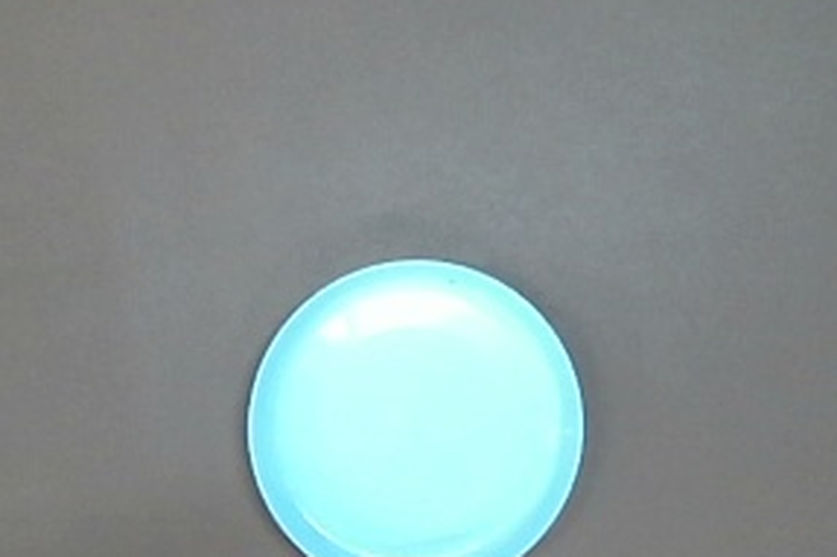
| the pale blue plate width | 18.4 centimeters. |
| depth reading for the pale blue plate | 63.0 centimeters. |
